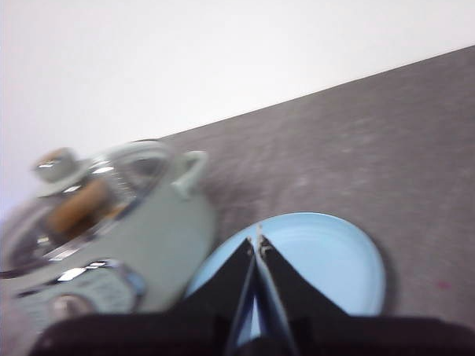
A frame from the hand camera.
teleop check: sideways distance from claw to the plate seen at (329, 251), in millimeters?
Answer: right by 79
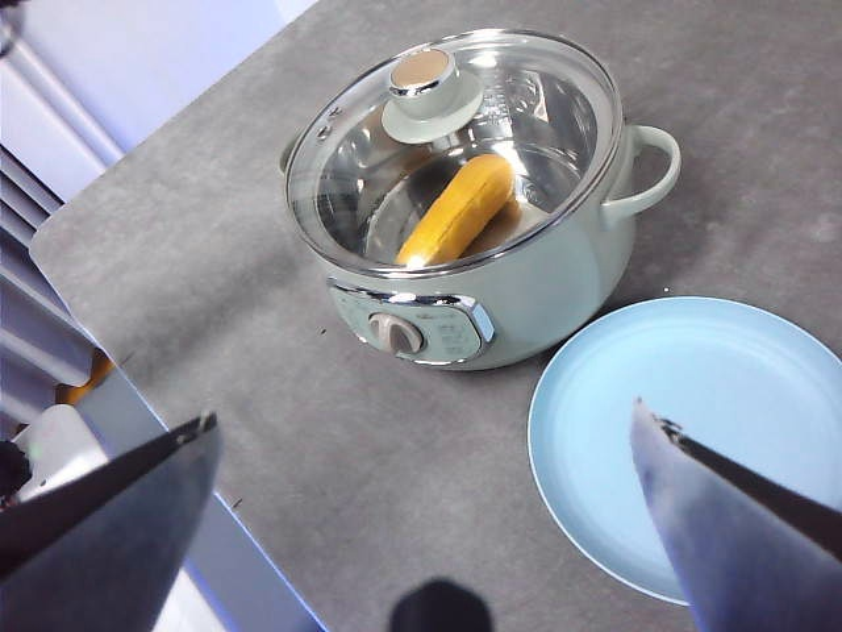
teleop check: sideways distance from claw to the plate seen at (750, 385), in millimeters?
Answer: right by 212
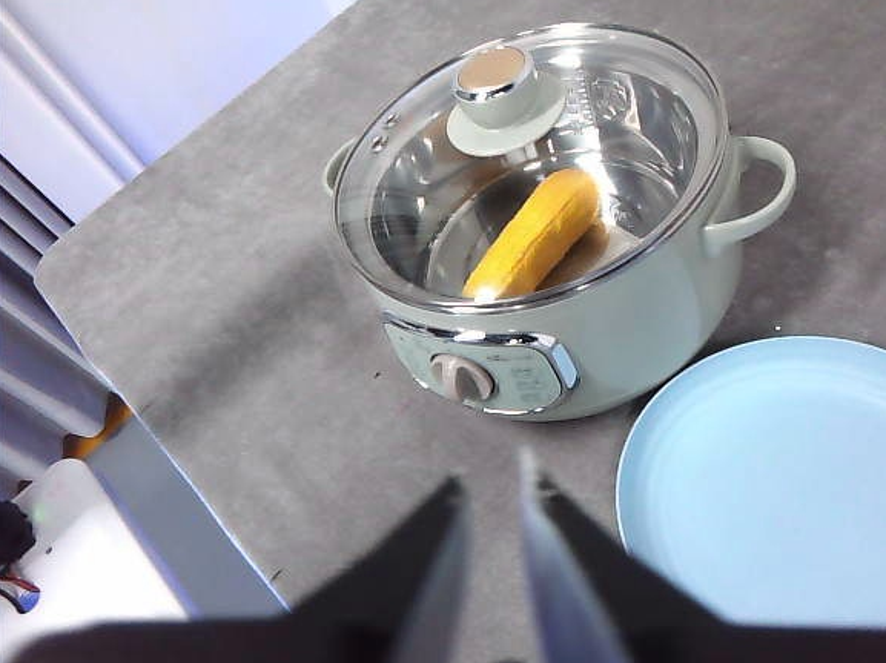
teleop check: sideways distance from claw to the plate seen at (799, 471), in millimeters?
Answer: right by 171
